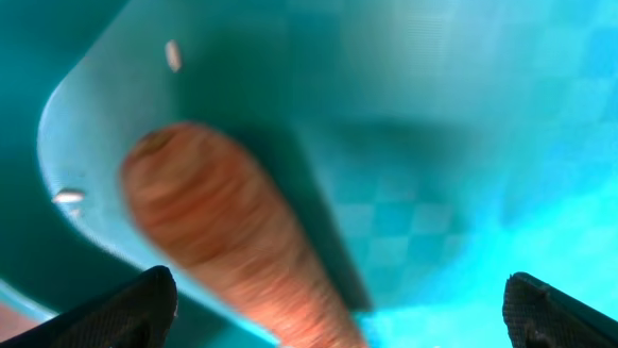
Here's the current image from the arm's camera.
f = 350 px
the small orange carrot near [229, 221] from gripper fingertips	34 millimeters
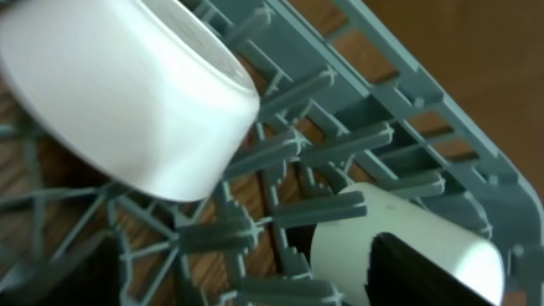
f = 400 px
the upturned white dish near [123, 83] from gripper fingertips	77 millimeters
